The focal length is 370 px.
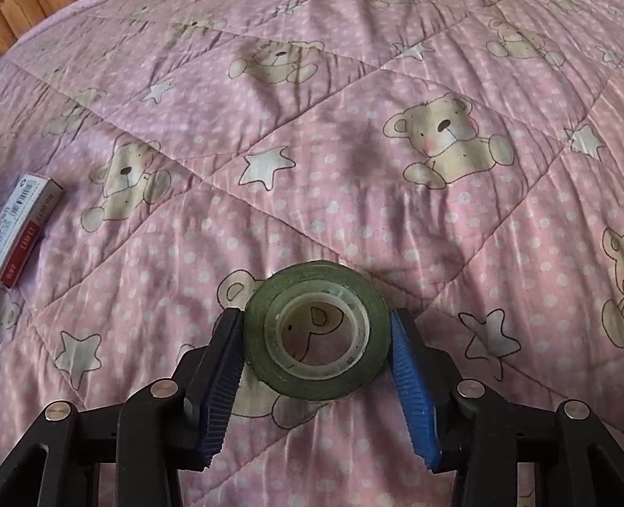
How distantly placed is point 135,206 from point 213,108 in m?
0.076

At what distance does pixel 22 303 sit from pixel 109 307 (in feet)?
0.227

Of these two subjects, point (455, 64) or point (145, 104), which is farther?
point (145, 104)

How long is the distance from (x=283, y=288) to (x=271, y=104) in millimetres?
119

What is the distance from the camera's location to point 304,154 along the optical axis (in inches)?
6.79

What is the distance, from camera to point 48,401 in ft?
0.427

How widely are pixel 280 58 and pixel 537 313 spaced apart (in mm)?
211

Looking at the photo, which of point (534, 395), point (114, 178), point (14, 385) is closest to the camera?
point (534, 395)

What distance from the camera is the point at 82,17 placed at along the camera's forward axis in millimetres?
378

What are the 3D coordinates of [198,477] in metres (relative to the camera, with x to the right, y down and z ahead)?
(-0.040, 0.081, 0.112)

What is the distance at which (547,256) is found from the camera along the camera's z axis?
129 millimetres

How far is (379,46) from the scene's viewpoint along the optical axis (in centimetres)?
21.2

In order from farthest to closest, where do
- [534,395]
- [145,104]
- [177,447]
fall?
[145,104] > [534,395] > [177,447]

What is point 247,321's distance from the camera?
0.398 feet

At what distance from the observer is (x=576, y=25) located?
0.208 metres

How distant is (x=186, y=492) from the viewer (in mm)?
109

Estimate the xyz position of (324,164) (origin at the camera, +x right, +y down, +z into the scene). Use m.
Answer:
(0.006, -0.041, 0.168)

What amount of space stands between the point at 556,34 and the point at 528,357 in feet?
0.817

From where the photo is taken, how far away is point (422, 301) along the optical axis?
5.12 inches

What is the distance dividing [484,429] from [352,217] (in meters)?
0.102

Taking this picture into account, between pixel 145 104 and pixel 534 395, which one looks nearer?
pixel 534 395

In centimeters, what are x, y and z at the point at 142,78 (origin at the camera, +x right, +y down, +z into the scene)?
(-13.1, -13.2, 24.1)

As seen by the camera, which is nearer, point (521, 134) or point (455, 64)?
point (521, 134)
